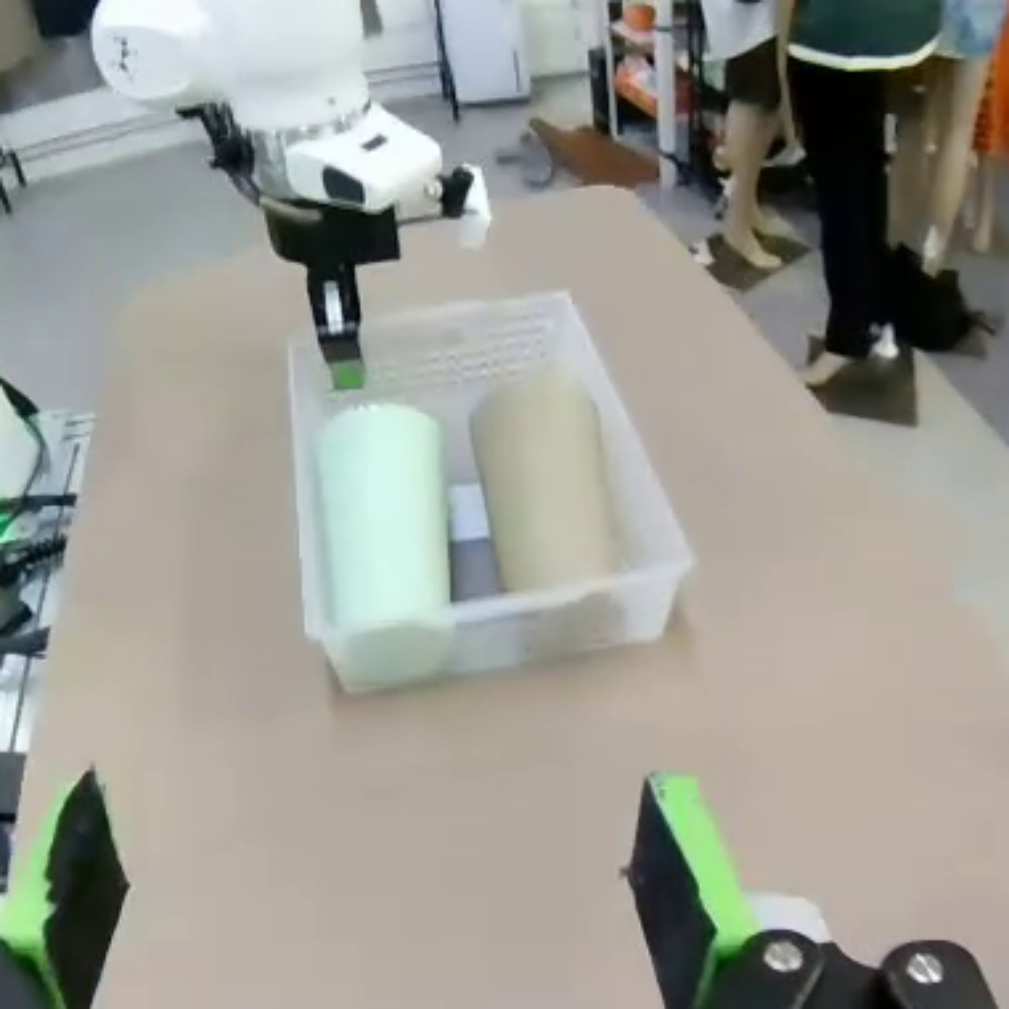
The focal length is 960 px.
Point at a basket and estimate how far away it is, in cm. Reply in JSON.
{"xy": [432, 361], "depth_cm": 72.7}
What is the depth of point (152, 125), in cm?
388.7
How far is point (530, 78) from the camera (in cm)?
388.0
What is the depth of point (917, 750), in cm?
45.7
